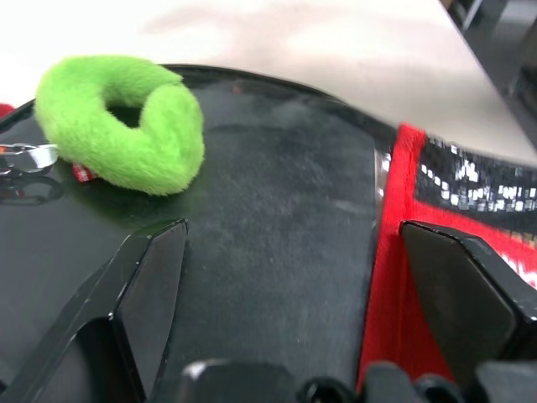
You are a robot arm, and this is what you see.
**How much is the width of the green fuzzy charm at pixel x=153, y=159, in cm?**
roughly 6.7 centimetres

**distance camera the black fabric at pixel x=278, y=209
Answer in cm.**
roughly 12.1 centimetres

